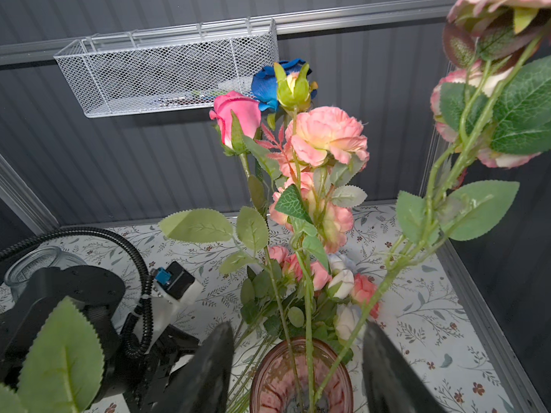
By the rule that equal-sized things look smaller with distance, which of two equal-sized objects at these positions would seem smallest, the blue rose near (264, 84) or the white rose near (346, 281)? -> The white rose
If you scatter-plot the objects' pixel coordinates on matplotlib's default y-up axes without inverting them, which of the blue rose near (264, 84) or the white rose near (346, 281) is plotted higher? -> The white rose
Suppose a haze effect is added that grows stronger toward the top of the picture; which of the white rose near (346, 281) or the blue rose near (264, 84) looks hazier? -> The blue rose
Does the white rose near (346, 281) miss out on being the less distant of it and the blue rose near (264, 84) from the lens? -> Yes
